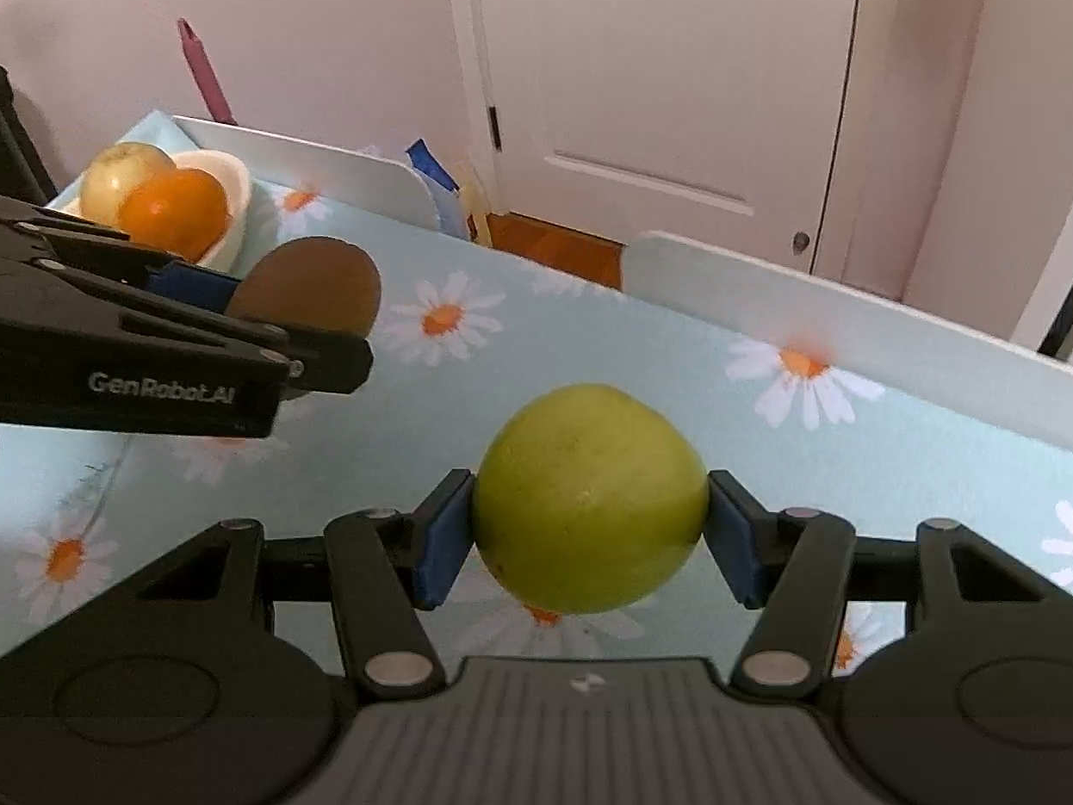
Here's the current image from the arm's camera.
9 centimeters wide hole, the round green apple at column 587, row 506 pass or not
yes

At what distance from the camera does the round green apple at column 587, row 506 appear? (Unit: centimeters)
approximately 11.6 centimeters

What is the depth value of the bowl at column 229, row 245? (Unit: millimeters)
approximately 284 millimeters

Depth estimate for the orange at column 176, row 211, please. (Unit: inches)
approximately 9.8 inches

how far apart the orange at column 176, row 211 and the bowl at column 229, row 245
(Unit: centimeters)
approximately 3.8 centimeters

